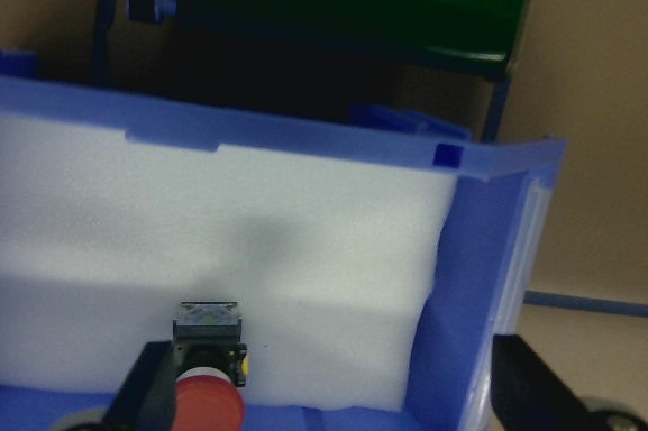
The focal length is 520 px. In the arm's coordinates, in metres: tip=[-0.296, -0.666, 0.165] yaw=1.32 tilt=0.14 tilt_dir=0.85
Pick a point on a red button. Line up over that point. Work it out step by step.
Red button: at (210, 390)
Spot straight below the gripper: (277, 213)
Error right in the image ≈ -0.042 m
Error up in the image ≈ -0.063 m
Image right, in the arm's axes = (cos(yaw), sin(yaw)) = (cos(1.32), sin(1.32)) = (0.248, 0.969)
Image up, in the arm's axes = (-sin(yaw), cos(yaw)) = (-0.969, 0.248)
Move = error right * image right + error up * image up = -0.042 * (0.248, 0.969) + (-0.063) * (-0.969, 0.248) = (0.051, -0.056) m
Target = tip + move = (-0.296, -0.666) + (0.051, -0.056) = (-0.245, -0.722) m
Length of the move = sqrt(0.051^2 + (-0.056)^2) = 0.076 m
Already lined up (within 0.02 m)? 0.076 >= 0.02, so no
